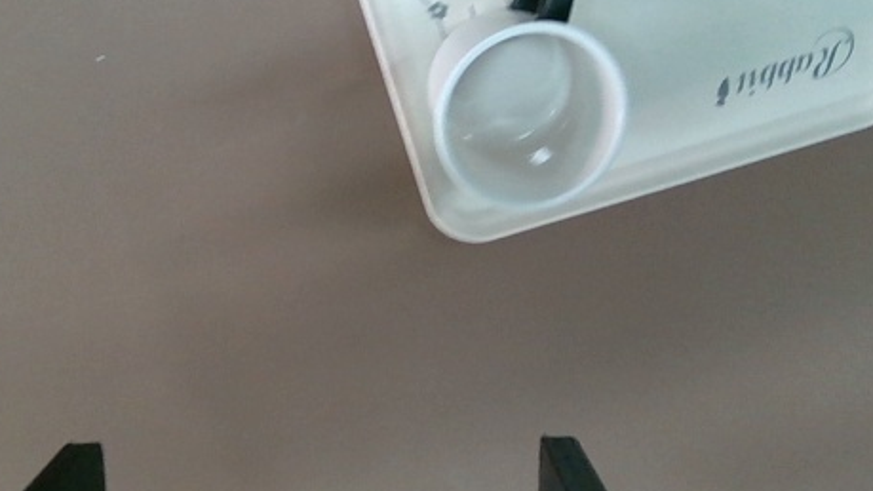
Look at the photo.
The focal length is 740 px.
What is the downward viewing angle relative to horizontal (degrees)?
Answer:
64
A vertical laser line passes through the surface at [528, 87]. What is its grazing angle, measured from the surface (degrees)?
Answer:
86
